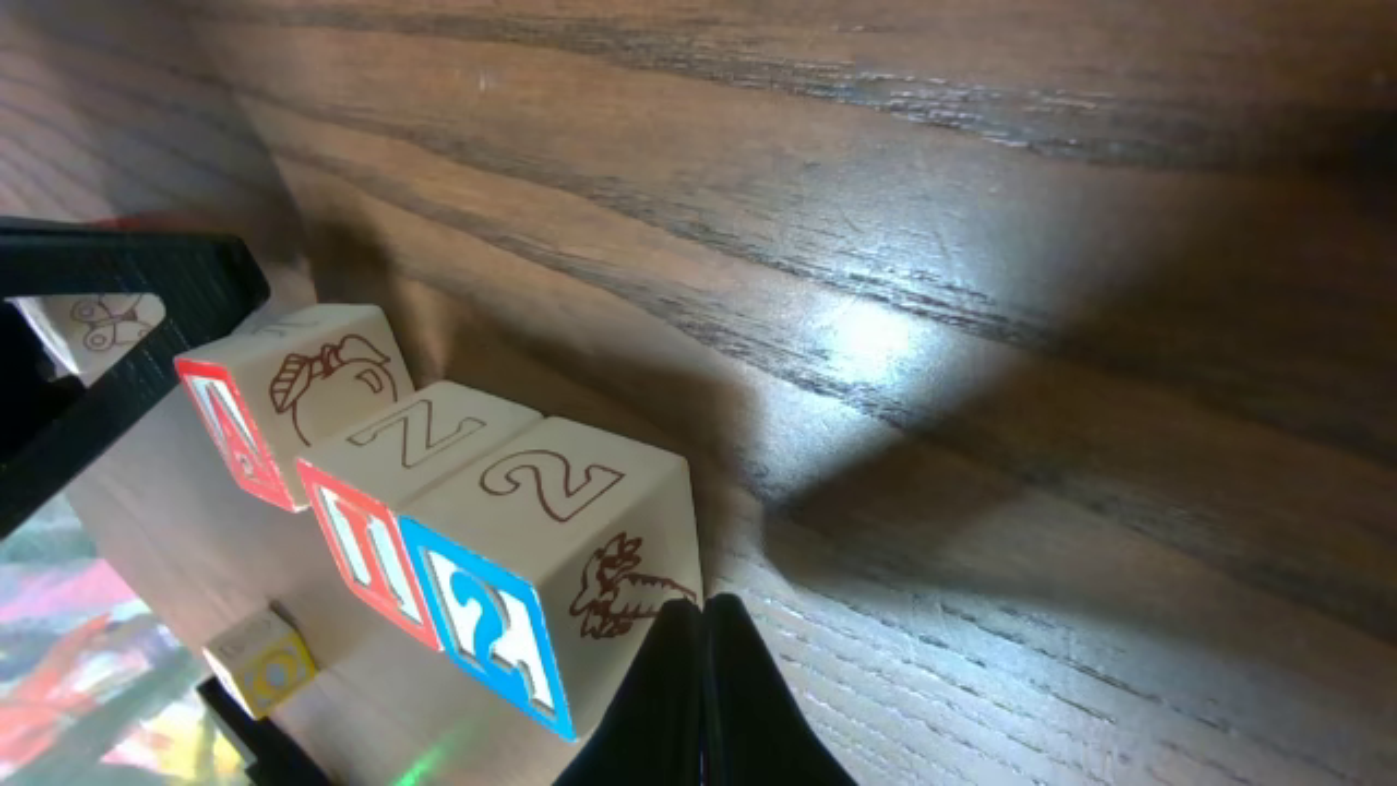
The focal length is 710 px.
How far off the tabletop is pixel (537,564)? 26mm
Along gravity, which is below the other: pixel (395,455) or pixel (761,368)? pixel (761,368)
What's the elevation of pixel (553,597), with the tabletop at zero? 27mm
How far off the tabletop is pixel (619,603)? 17mm
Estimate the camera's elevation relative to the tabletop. 64mm
